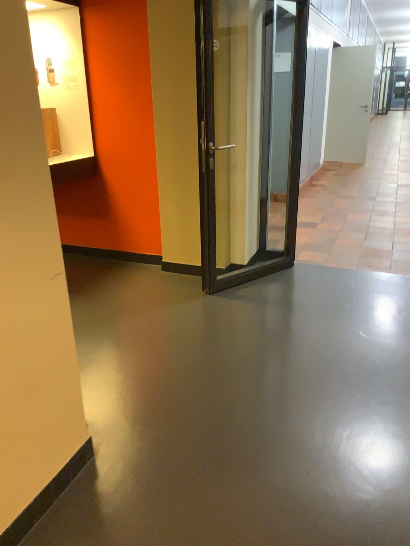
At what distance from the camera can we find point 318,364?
8.00 feet

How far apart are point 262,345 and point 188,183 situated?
1.40 meters

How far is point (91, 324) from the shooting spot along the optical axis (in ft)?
9.55

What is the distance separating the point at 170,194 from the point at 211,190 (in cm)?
58

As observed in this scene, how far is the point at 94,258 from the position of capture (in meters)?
4.05

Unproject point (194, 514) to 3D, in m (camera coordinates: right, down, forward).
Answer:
(-0.03, 0.86, 1.58)

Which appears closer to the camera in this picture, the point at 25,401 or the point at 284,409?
the point at 25,401

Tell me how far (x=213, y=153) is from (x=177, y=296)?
104 cm

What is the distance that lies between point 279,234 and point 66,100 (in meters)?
2.37

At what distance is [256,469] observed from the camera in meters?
1.76

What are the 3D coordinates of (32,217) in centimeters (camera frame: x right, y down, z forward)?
(-53, -15, 139)

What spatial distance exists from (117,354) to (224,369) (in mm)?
621

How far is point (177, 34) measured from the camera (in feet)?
10.1

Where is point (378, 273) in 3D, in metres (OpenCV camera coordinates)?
(1.38, 0.05, 3.60)

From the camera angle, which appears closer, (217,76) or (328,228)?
(217,76)

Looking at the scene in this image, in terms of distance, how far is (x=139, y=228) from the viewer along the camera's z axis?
3.88m

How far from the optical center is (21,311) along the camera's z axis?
4.58 ft

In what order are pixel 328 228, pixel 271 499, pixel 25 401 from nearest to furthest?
1. pixel 25 401
2. pixel 271 499
3. pixel 328 228

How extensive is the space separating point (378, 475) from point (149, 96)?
292cm

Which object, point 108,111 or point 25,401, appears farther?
point 108,111

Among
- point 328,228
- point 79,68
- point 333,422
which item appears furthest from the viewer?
point 328,228

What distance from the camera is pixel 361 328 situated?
279 cm

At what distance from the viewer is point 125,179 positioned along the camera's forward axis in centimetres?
375
